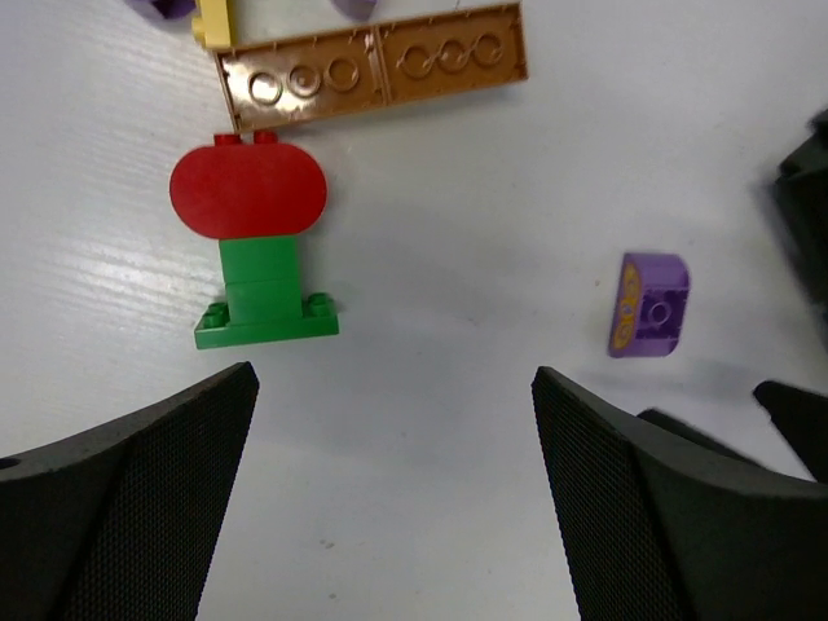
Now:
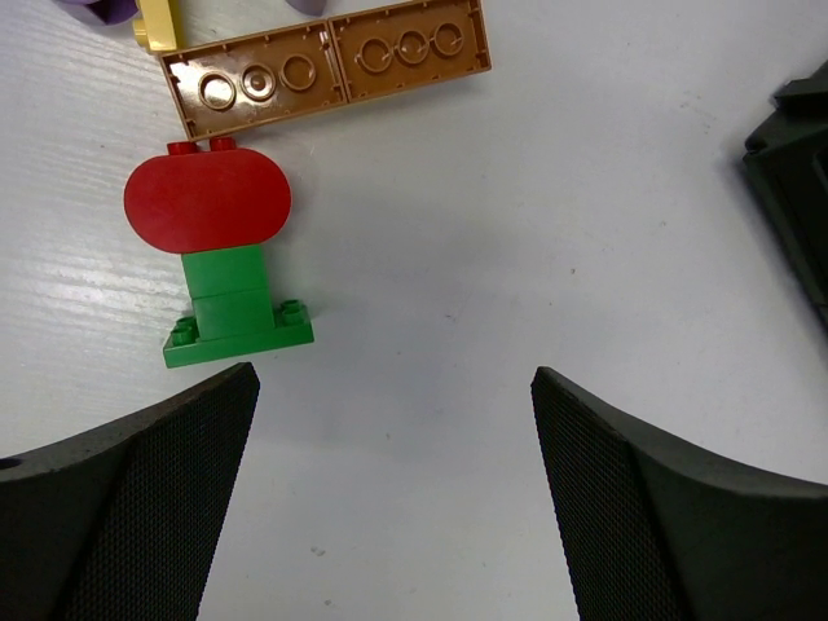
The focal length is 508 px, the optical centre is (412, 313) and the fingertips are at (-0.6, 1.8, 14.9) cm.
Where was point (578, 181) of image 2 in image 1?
[608, 195]
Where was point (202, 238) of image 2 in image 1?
[239, 226]
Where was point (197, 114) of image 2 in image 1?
[244, 108]
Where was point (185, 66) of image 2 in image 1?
[237, 62]
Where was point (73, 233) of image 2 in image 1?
[118, 215]
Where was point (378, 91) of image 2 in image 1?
[417, 95]
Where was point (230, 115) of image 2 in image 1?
[275, 111]
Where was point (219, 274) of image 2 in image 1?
[252, 262]
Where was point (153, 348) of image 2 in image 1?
[184, 330]
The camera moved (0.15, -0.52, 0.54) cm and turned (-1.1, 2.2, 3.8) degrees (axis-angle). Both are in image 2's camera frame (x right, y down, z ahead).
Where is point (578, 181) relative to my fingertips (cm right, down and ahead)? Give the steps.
In image 1: (608, 195)
Lens distortion: small
Without the rotation = (608, 195) rotated by (1.1, -2.2, -3.8) degrees = (578, 174)
Parallax in y = 174 - 181 = -7 px, too small to triangulate
Depth: about 27.6 cm
Right of the camera = (x - centre x) * depth / focal length = (578 - 412) * 27.6 / 508 = 9.0 cm
Down from the camera = (y - centre y) * depth / focal length = (181 - 313) * 27.6 / 508 = -7.2 cm
Offset = (right, down, depth) - fingertips = (9.0, -7.2, 27.6) - (-0.6, 1.8, 14.9) = (9.6, -9.0, 12.7) cm
Would the fingertips close on that exact spot? no
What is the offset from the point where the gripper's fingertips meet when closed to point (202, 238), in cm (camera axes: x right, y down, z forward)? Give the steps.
In image 1: (239, 226)
Lens distortion: small
Without the rotation = (239, 226) rotated by (1.1, -2.2, -3.8) degrees = (210, 227)
Parallax in y = 227 - 238 = -11 px
Pixels from centre = 227 - 313 = -86 px
Depth = (focal length * move down - pixels from centre * move ahead) / parallax = (508 * (-0.52) - (-86) * 0.54) / (-11) = (-264.16 - (-46.44)) / (-11) = -217.72 / (-11) = 19.8 cm
Right of the camera = (x - centre x) * depth / focal length = (202 - 412) * 19.8 / 508 = -8.2 cm
Down from the camera = (y - centre y) * depth / focal length = (238 - 313) * 19.8 / 508 = -2.9 cm
Offset = (right, down, depth) - fingertips = (-8.2, -2.9, 19.8) - (-0.6, 1.8, 14.9) = (-7.6, -4.7, 4.9) cm
Would the fingertips close on that exact spot? no
